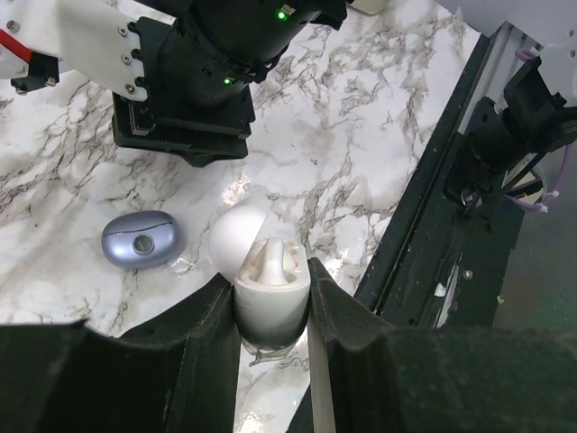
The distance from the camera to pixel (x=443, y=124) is 19 in.
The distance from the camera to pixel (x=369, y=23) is 20 in.
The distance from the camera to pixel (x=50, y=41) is 7 in.
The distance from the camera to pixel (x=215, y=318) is 3 in.
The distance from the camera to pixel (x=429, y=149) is 18 in.
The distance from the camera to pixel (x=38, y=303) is 11 in.
